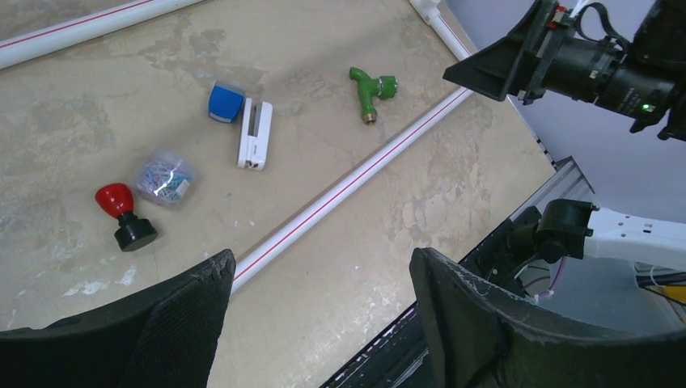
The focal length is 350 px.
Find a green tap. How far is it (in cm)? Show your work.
Pixel: (379, 86)
Edges: (358, 96), (397, 85)
Apparent size = √((397 - 358)² + (96 - 85)²) = 41 px
True size ≈ 7.1 cm
Distance from the camera = focal length · true size / apparent size = 350 · 7.1 / 41 = 60.6 cm
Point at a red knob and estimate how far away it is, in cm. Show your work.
Pixel: (112, 196)
Edges: (108, 184), (121, 214)
Apparent size = √((121 - 108)² + (214 - 184)²) = 33 px
True size ≈ 3.6 cm
Distance from the camera = focal length · true size / apparent size = 350 · 3.6 / 33 = 38.2 cm
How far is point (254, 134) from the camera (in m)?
0.488
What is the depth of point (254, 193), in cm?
48.9
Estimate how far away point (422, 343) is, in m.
0.516
